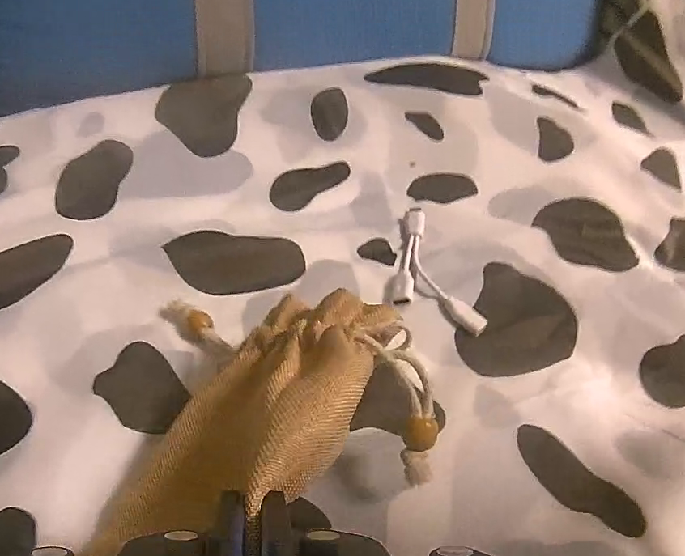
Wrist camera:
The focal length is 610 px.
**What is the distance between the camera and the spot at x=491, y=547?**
8.0 in

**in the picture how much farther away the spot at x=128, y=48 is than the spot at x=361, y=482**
7.1 in

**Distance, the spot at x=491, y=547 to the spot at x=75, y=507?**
6.1 in

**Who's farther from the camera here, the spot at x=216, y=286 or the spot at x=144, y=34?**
The spot at x=144, y=34

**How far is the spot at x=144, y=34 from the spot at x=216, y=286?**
8.9 in

